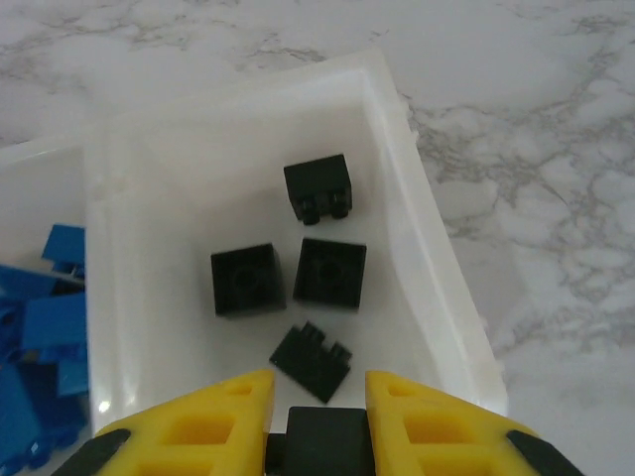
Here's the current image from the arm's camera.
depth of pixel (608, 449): 7 inches.
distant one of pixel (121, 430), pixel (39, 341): Pixel (39, 341).
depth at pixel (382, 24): 10 inches.
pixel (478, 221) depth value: 8 inches.
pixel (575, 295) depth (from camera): 8 inches.
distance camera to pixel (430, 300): 5 inches.
